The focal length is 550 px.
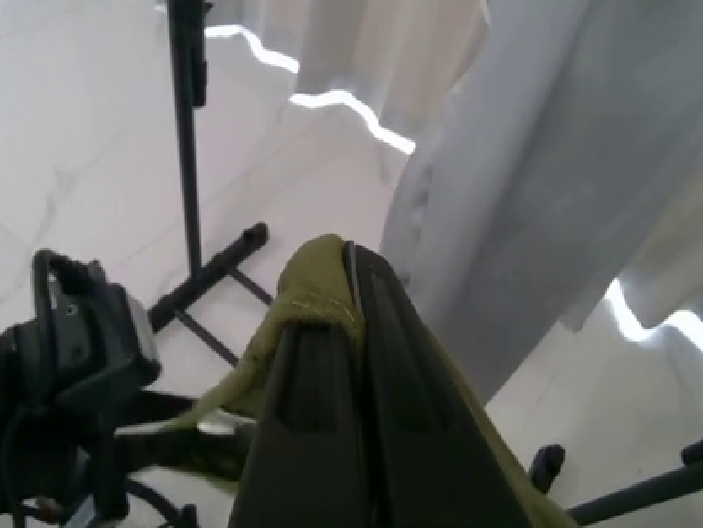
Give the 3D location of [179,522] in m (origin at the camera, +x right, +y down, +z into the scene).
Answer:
(-0.264, 0.394, 0.799)

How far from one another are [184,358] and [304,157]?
575mm

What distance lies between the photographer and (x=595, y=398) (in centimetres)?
108.4

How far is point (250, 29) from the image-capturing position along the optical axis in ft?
4.777

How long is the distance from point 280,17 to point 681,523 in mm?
1361

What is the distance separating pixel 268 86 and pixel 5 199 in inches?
27.35

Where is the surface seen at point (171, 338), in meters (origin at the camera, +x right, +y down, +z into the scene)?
(-0.337, 0.136, 0.979)

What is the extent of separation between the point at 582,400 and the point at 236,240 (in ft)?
2.417

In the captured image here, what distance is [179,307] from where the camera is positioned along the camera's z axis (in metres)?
1.000

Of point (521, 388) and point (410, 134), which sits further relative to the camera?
point (410, 134)

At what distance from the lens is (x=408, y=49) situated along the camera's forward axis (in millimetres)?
1199

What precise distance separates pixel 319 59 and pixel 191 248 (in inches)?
25.86

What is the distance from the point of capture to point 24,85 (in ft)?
4.167

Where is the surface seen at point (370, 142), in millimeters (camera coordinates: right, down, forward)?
(38, -302, 1366)

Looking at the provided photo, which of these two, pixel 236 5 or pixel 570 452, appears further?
pixel 236 5

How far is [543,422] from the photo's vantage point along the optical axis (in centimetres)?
103.4

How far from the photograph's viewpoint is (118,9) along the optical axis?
149.5 centimetres

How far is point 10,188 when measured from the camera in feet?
3.602

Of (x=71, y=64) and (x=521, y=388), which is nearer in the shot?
(x=521, y=388)

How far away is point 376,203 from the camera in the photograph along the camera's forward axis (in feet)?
4.137

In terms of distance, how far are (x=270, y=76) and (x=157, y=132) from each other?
1.159 ft
